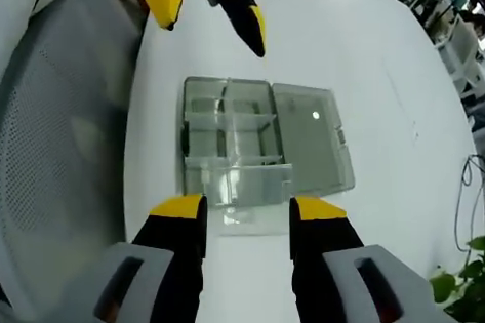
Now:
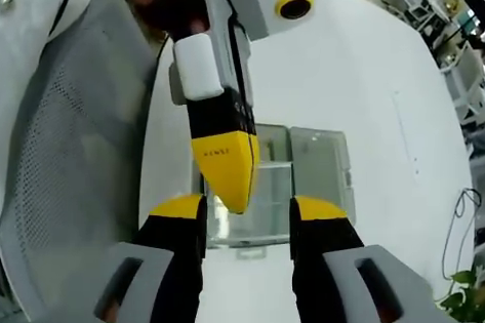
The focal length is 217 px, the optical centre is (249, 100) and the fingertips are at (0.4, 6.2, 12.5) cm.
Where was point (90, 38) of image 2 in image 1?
[75, 11]
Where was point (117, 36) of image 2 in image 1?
[100, 13]
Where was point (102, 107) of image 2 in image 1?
[86, 79]
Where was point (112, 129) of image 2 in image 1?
[96, 103]
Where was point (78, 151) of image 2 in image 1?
[62, 121]
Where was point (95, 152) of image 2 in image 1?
[79, 123]
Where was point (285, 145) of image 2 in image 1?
[269, 102]
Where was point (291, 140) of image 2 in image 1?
[275, 97]
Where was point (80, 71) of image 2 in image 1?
[65, 41]
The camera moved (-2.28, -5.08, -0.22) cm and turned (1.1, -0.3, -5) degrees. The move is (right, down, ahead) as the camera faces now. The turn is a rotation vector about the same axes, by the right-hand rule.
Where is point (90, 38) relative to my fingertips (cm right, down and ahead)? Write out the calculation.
Match in image 1: (75, 11)
Lens distortion: too large to triangulate
Estimated depth ≈ 19.3 cm
Right of the camera ≈ -18.2 cm
Down from the camera ≈ -7.2 cm
Offset = (right, down, depth) - fingertips = (-18.2, -7.2, 19.3) - (0.4, 6.2, 12.5) = (-18.6, -13.4, 6.8) cm
Between the fingers? no
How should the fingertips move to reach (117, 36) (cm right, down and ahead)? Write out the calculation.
Match in image 1: (100, 13)
Lens distortion: too large to triangulate
Estimated depth ≈ 23.8 cm
Right of the camera ≈ -17.3 cm
Down from the camera ≈ -8.5 cm
Offset = (right, down, depth) - fingertips = (-17.3, -8.5, 23.8) - (0.4, 6.2, 12.5) = (-17.7, -14.7, 11.3) cm
Between the fingers? no
